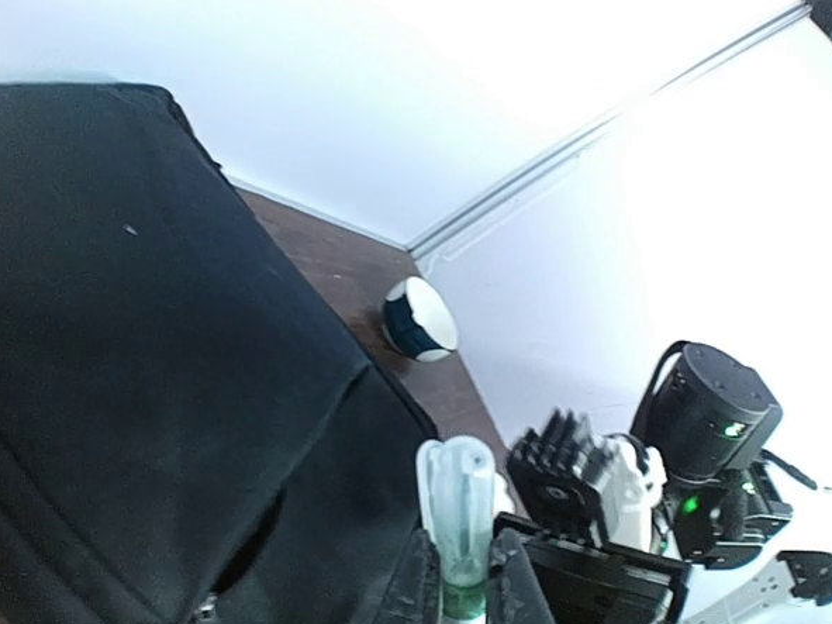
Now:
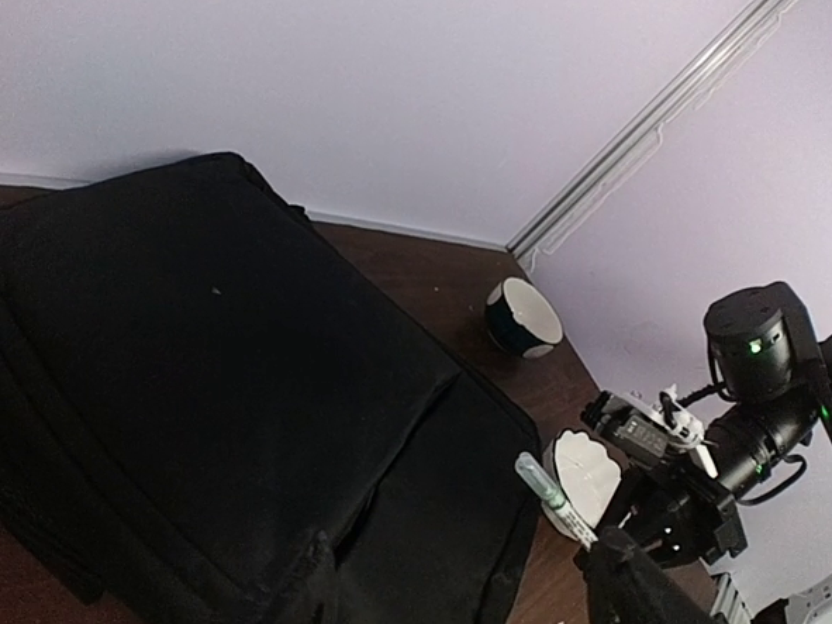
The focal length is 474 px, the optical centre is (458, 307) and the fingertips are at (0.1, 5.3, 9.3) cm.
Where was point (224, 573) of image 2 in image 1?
[114, 573]
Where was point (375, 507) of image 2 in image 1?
[284, 503]
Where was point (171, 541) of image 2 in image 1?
[50, 528]
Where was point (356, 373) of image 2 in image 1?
[271, 349]
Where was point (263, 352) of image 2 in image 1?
[176, 310]
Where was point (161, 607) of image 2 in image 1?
[35, 613]
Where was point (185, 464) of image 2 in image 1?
[74, 432]
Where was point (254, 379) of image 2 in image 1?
[163, 340]
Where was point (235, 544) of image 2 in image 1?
[129, 537]
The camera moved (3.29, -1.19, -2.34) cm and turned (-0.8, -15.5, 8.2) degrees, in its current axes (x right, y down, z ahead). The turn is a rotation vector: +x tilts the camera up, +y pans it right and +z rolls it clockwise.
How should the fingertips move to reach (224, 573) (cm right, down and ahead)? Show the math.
Same point in image 1: (114, 573)
Lens distortion: too large to triangulate
Depth by eye ≈ 17.1 cm
Right of the camera ≈ -10.4 cm
Down from the camera ≈ 11.9 cm
Offset = (right, down, depth) − fingertips = (-10.4, 11.9, 17.1) − (0.1, 5.3, 9.3) = (-10.5, 6.6, 7.8) cm
Between the fingers? no
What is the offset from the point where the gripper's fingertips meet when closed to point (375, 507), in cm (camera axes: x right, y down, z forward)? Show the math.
Same point in image 1: (284, 503)
Lens distortion: too large to triangulate
Depth by eye ≈ 24.1 cm
Right of the camera ≈ -4.5 cm
Down from the camera ≈ 10.9 cm
Offset = (right, down, depth) − fingertips = (-4.5, 10.9, 24.1) − (0.1, 5.3, 9.3) = (-4.6, 5.6, 14.8) cm
Between the fingers? no
